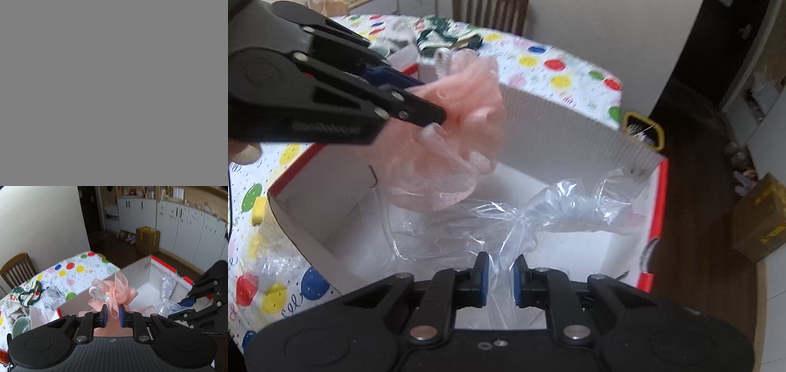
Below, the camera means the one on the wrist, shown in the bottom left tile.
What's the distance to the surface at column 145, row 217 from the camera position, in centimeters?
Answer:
167.9 cm.
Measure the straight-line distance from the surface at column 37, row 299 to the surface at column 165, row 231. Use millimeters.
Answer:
1922 mm.
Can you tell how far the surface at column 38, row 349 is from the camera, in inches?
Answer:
1.6 in.
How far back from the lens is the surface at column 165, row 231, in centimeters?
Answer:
152.3 cm.
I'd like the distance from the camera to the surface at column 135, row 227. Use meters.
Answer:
2.026 m.
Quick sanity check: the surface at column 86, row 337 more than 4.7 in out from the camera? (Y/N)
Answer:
N.
